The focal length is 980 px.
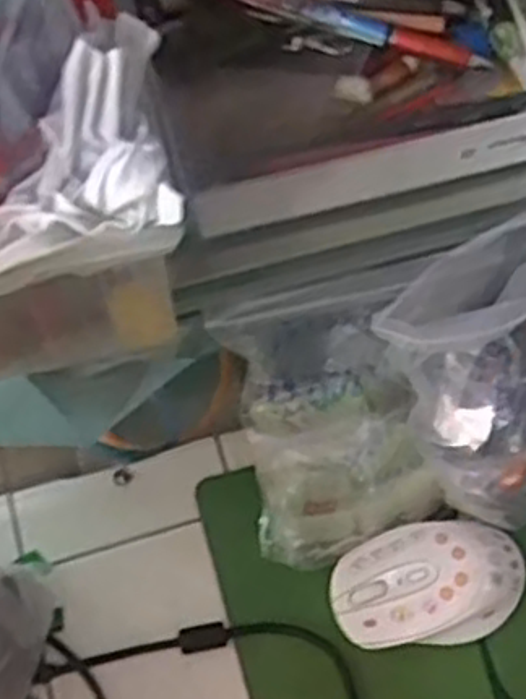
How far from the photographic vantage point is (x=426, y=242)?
461mm

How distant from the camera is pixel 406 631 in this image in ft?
1.598

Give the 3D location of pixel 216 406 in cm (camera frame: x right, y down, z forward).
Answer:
(-2.6, 3.4, 57.7)

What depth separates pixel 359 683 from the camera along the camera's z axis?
503 mm

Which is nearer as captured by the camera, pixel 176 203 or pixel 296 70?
pixel 176 203

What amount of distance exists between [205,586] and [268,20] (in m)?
0.287

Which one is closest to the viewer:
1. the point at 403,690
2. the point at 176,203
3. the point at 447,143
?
the point at 176,203

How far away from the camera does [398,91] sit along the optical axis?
0.464m

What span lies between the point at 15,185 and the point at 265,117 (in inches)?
5.66

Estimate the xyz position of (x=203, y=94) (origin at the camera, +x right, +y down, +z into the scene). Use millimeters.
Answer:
(-25, -114, 466)

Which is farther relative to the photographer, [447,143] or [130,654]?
[130,654]

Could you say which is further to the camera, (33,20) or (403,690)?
(403,690)

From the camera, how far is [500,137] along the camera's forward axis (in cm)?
44.7

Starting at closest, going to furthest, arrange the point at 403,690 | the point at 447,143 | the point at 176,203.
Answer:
the point at 176,203, the point at 447,143, the point at 403,690

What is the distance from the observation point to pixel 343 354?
500mm

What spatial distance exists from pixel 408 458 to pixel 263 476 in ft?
0.251

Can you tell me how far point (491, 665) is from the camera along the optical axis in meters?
0.498

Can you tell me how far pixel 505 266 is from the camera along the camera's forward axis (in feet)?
1.506

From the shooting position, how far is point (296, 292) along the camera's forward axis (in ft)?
1.498

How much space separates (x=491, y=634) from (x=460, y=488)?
3.21 inches

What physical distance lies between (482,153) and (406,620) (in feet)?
0.762

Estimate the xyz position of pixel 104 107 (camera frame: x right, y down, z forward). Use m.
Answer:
(-0.052, -0.080, 0.349)

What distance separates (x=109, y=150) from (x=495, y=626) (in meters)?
0.317
